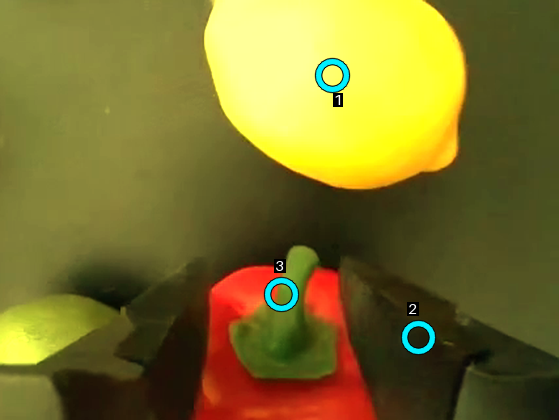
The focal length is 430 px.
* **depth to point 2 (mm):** 72
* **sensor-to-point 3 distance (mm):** 101
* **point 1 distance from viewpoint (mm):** 87
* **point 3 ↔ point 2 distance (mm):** 36
